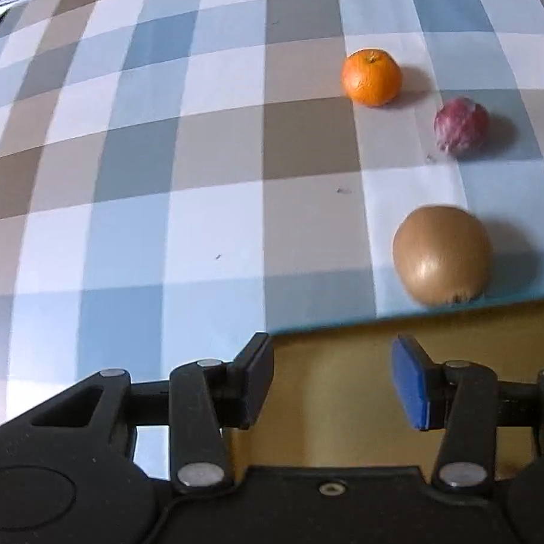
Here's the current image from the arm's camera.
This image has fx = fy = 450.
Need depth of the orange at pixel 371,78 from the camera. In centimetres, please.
27.7 centimetres
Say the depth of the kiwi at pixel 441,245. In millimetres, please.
212 millimetres
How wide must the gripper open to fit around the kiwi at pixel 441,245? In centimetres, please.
5.1 centimetres
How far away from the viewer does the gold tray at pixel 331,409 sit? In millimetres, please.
227 millimetres
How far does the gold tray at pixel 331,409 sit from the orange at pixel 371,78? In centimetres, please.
20.4 centimetres
